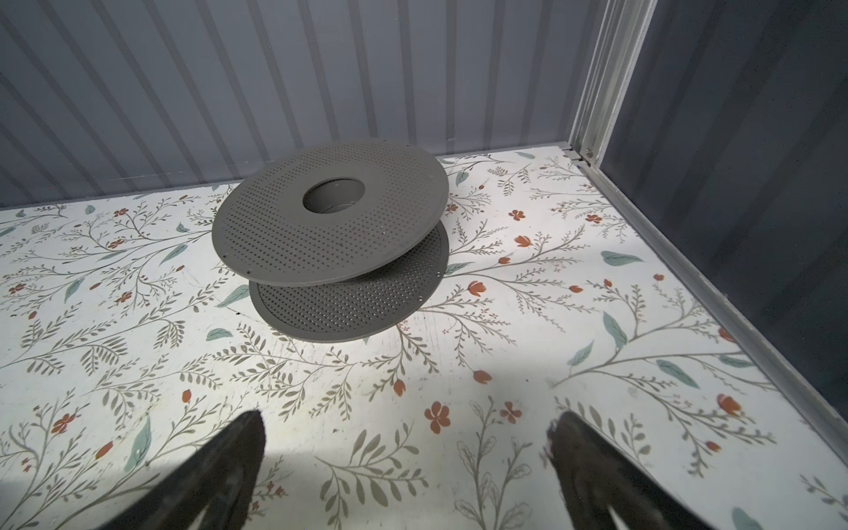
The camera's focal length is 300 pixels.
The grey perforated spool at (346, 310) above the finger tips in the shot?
Yes.

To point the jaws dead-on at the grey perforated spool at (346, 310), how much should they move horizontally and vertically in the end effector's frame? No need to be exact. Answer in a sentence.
The gripper should go 5 cm left and 6 cm down.

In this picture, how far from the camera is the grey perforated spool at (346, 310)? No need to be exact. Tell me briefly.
Somewhere near 25 cm.

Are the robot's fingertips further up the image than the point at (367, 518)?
Yes.

